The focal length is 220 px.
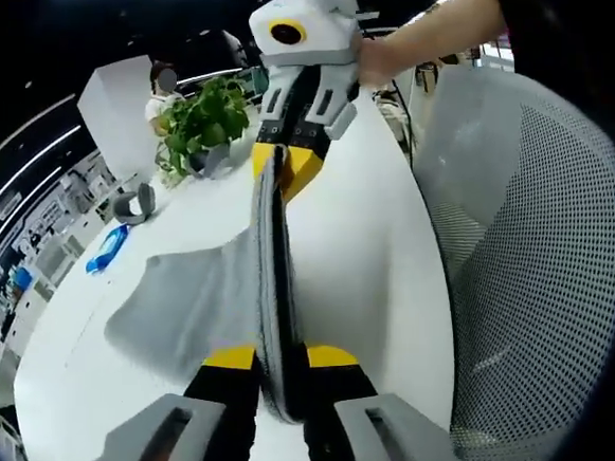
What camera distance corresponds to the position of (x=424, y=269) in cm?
19.9

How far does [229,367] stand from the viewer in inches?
2.98

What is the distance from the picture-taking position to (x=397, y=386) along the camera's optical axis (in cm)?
12.5

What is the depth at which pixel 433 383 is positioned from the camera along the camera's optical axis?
4.61 inches

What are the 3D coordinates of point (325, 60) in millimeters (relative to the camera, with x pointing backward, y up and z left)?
(-142, 136, -18)

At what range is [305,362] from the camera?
0.283 ft

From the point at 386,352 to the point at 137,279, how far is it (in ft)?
1.348

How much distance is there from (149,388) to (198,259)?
0.200 meters

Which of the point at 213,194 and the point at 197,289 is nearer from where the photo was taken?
the point at 197,289

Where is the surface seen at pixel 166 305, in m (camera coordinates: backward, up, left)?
(-0.246, -0.099, 0.188)

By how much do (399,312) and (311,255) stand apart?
119 mm

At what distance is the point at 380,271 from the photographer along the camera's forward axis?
21.3cm

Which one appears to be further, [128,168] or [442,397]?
[128,168]

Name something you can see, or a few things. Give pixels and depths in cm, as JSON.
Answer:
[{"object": "potted plant", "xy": [204, 116], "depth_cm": 56.2}, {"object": "white table", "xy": [381, 260], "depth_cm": 22.3}]

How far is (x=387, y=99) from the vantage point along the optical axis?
3.221 ft

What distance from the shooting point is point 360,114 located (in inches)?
28.73

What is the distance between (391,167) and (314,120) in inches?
10.32

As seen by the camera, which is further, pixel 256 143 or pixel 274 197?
pixel 256 143
